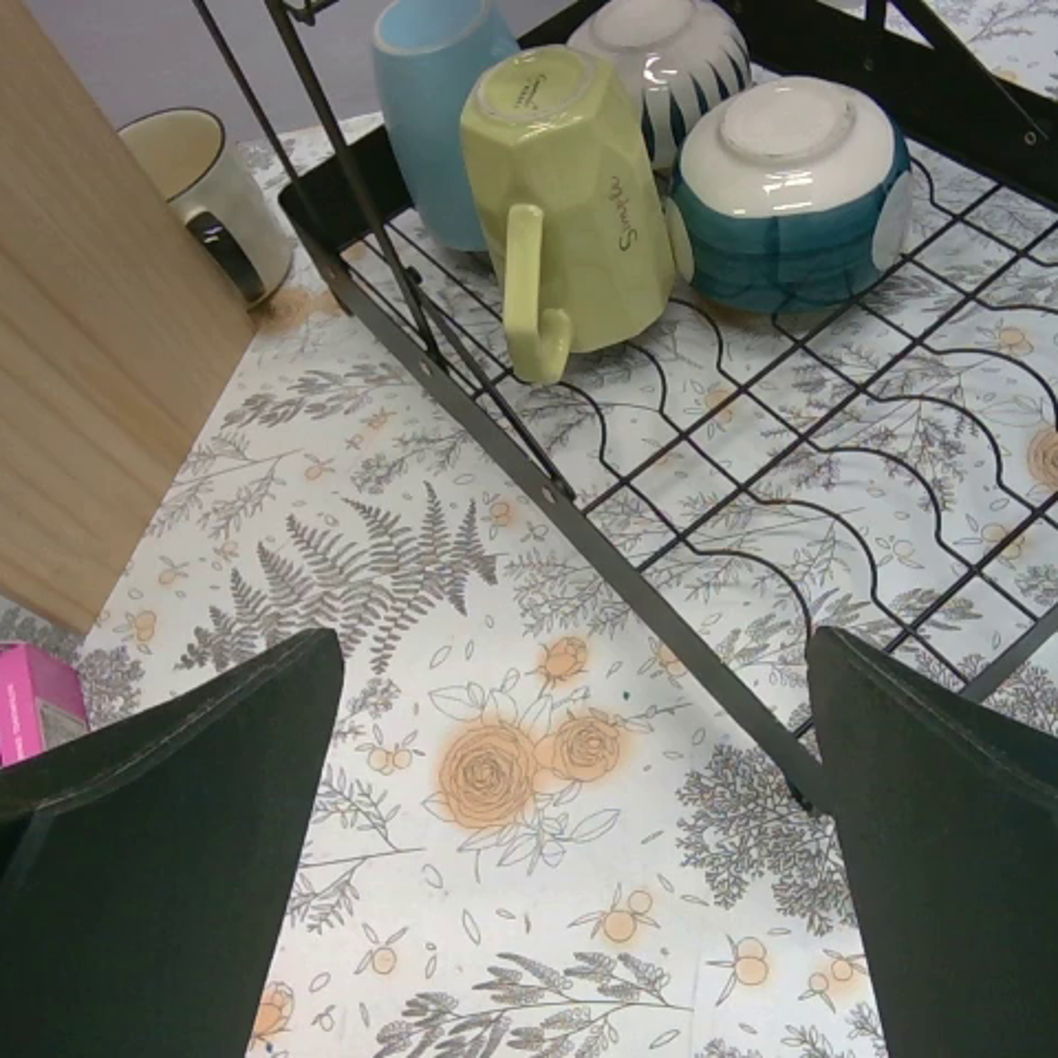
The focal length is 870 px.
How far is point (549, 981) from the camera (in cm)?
30.5
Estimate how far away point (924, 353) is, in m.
0.398
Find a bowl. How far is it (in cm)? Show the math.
Pixel: (790, 188)
Edges: (673, 195), (911, 195)
Span in pixels = 911 - 673 = 238 px
Physical span ≈ 10.3 cm
Depth = focal length × physical span / span in pixels = 870 × 10.3 / 238 = 37.7 cm
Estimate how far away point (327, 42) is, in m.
0.574
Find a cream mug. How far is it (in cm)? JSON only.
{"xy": [184, 148], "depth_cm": 46.2}
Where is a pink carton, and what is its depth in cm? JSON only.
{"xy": [20, 699], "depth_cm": 36.3}
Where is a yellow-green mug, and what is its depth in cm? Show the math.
Pixel: (549, 126)
Edges: (532, 52), (601, 346)
Span in pixels = √((601 - 532)² + (346 - 52)²) = 302 px
Physical span ≈ 12.4 cm
Depth = focal length × physical span / span in pixels = 870 × 12.4 / 302 = 35.7 cm
